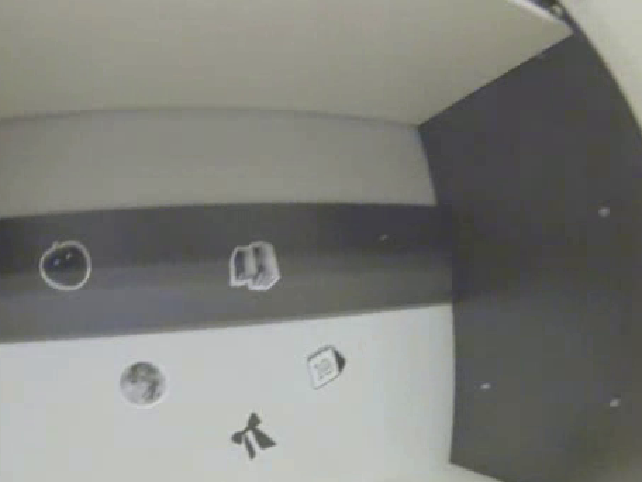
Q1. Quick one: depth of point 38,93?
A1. 13 inches

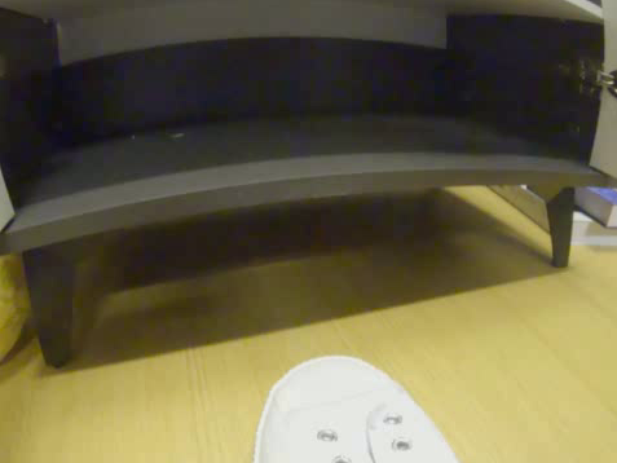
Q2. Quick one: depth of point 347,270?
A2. 14 inches

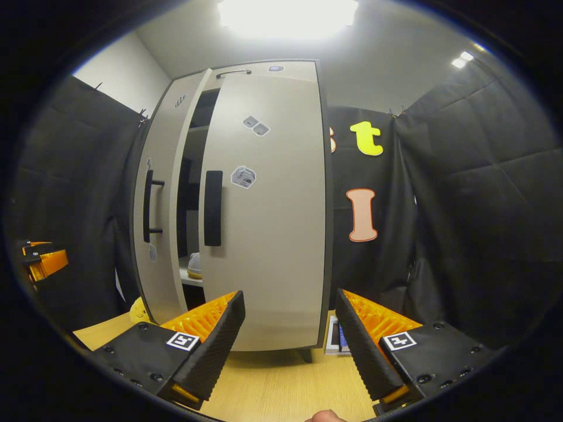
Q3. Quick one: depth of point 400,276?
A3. 34 inches

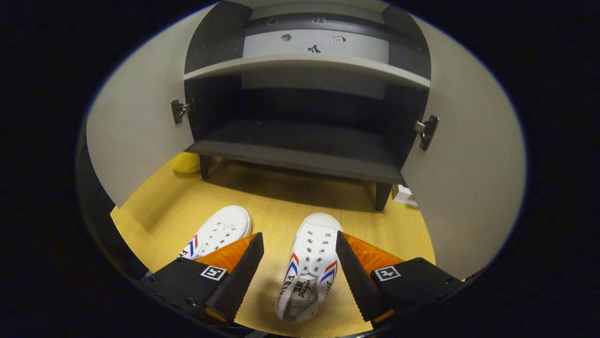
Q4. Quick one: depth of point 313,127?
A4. 15 inches

